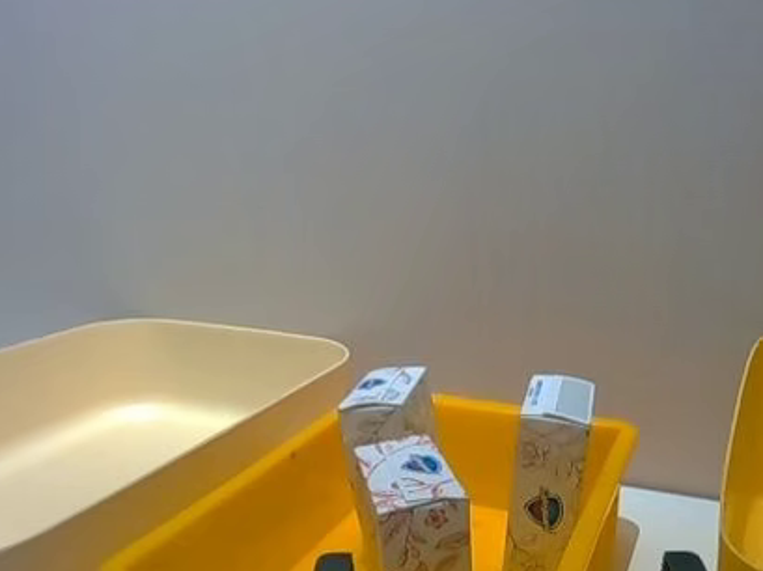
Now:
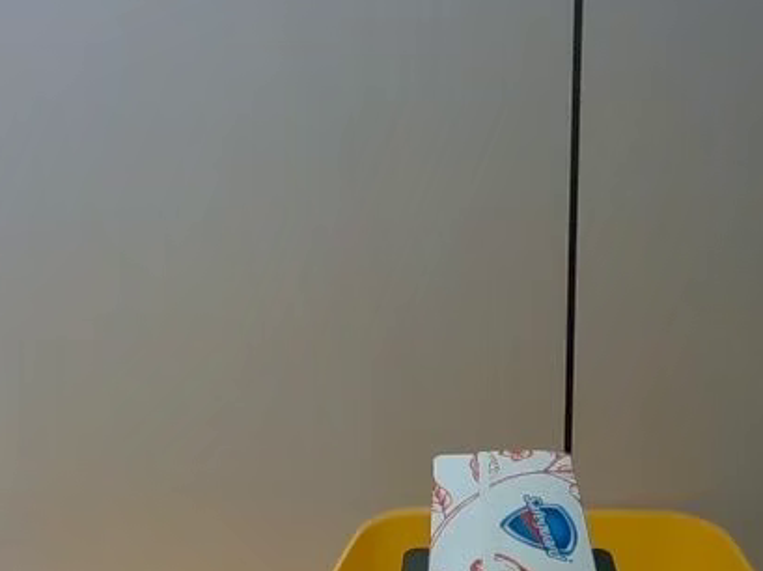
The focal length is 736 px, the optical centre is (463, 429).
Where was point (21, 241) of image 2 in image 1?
[496, 53]
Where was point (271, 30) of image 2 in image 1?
out of view
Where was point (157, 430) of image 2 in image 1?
[578, 234]
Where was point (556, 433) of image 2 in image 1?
out of view
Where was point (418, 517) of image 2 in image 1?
out of view
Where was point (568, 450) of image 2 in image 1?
out of view
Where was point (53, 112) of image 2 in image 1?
out of view
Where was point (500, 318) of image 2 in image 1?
out of view
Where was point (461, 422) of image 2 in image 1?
out of view
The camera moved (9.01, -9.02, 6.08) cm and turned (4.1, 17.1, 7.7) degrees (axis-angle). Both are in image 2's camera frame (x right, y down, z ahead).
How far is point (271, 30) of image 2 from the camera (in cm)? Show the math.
Same point in image 1: out of view, so can't triangulate
Depth ≈ 34.5 cm
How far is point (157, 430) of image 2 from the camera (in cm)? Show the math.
Same point in image 1: (578, 234)
Lens distortion: small
With the camera's turn undone = (578, 234) rotated by (-4.1, -17.1, -7.7) degrees = (334, 290)
Parallax in x = 334 − 157 = 177 px
Pixels from centre = 334 − 463 = -129 px
Depth = (focal length × move right − pixels from centre × move ahead) / parallax = (736 × 9.01 − (-129) × 6.08) / 177 = (6631.36 − (-784.32)) / 177 = 7415.68 / 177 = 41.9 cm
